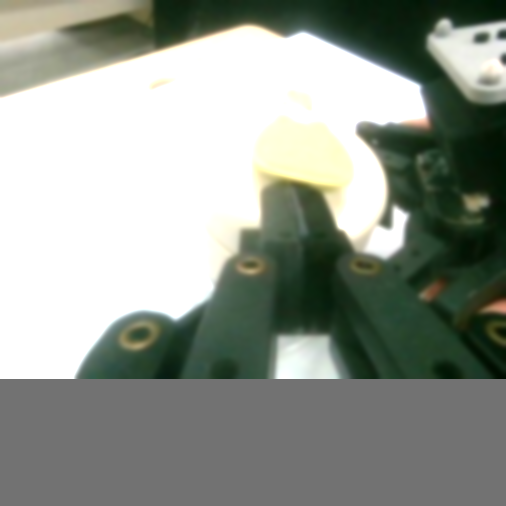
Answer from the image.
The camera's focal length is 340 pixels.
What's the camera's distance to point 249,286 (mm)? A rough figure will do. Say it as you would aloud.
Sixty-five millimetres
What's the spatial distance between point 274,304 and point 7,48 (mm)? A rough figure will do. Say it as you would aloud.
Two thousand sixty-two millimetres
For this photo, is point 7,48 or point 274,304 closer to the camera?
Point 274,304
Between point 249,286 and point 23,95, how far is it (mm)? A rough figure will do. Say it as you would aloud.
Four hundred two millimetres
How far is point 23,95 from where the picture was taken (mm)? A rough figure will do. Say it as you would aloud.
Three hundred sixty-three millimetres
